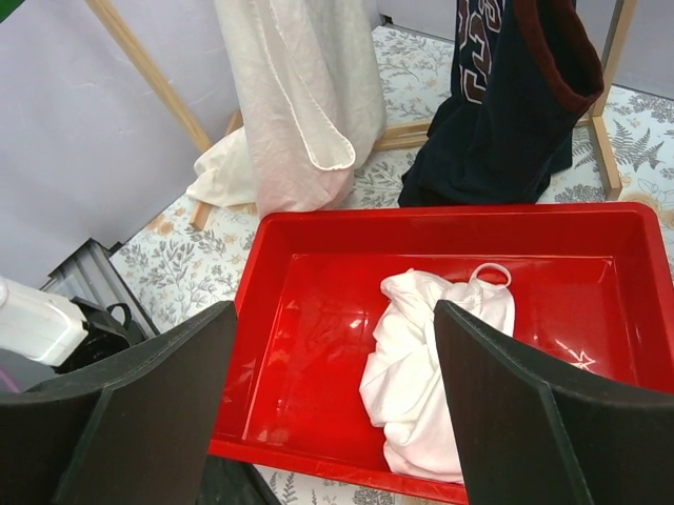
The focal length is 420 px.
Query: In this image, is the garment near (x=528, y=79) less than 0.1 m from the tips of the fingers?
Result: no
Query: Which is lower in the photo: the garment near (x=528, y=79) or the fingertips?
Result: the fingertips
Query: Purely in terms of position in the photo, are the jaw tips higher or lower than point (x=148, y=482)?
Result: higher
